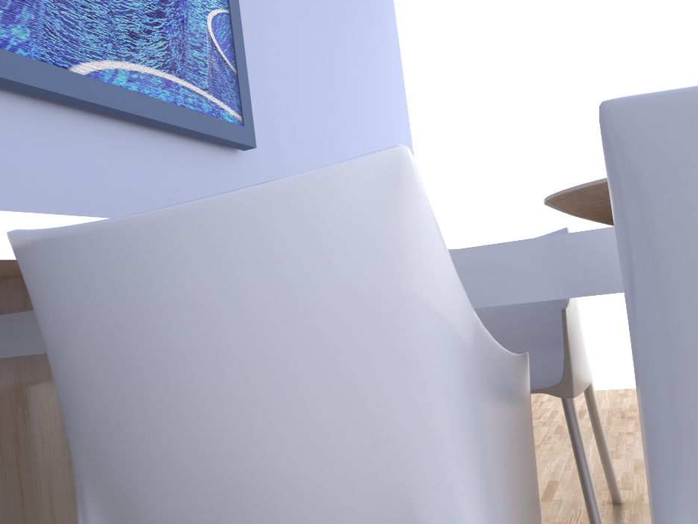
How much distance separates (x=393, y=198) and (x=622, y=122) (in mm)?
166

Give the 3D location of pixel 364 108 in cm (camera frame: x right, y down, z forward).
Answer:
(8, -77, 330)

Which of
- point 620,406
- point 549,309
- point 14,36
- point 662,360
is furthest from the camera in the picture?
point 620,406

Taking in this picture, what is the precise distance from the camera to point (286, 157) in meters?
2.49

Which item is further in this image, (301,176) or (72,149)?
(72,149)

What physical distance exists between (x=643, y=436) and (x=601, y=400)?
2984 mm

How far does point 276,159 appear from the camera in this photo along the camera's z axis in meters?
2.42

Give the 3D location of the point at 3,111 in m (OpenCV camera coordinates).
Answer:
(-0.73, -0.32, 1.38)

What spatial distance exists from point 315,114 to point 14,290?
1849mm

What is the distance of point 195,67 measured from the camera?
1914 mm

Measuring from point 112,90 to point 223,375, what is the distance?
49.6 inches

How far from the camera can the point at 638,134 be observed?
426 mm

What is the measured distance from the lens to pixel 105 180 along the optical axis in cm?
162

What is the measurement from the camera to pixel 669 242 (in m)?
0.43

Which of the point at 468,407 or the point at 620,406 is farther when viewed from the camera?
the point at 620,406

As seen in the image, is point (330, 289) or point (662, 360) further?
point (330, 289)

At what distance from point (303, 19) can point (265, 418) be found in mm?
2542

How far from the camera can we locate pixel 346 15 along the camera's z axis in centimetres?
325

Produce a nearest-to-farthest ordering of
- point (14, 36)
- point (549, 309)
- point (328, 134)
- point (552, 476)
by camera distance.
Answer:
point (14, 36)
point (549, 309)
point (552, 476)
point (328, 134)

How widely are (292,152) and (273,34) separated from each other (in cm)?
46

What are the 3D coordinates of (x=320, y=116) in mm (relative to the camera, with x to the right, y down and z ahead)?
(-122, -622, 2819)

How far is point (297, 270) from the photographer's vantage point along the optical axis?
0.50 m

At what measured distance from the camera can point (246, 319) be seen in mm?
515
